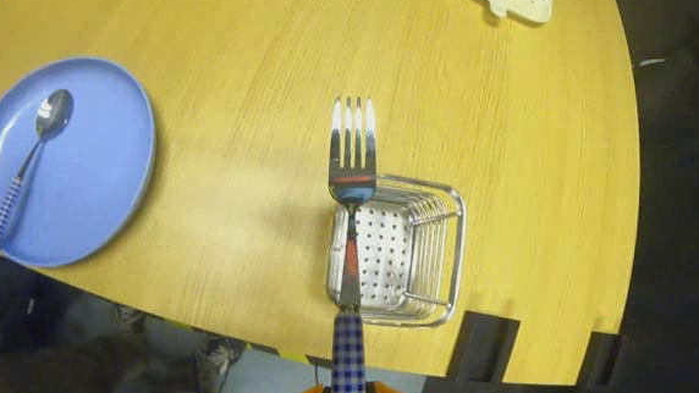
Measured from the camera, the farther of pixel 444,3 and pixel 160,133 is pixel 444,3.
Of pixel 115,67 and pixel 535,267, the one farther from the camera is pixel 535,267.
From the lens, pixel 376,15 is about 40 centimetres away.
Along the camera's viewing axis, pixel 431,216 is 35 centimetres out.
